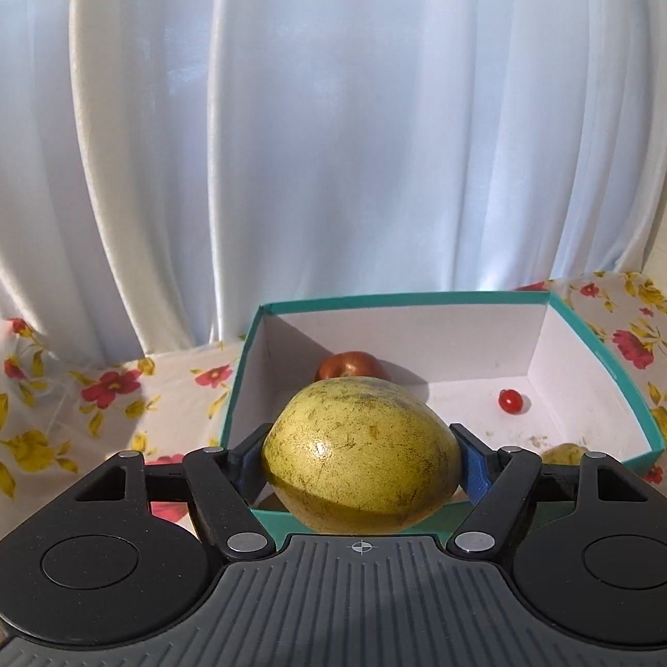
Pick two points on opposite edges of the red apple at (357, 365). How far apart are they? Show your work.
Physical span ~ 5.7 cm
Opposite edges: (319, 366), (381, 365)
Span in pixels = sqrt((381 - 319)**2 + (366 - 365)**2) = 62 px
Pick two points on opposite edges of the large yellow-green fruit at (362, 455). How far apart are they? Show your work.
Physical span ~ 6.0 cm
Opposite edges: (261, 455), (460, 455)
Span in pixels = 460 - 261 = 199 px
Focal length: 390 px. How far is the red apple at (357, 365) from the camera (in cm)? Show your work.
Depth = focal length * physical span / span in pixels = 390 * 5.7 / 62 = 35.9 cm
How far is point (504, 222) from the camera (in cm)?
48.7
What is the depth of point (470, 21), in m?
0.31
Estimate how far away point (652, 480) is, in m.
0.28
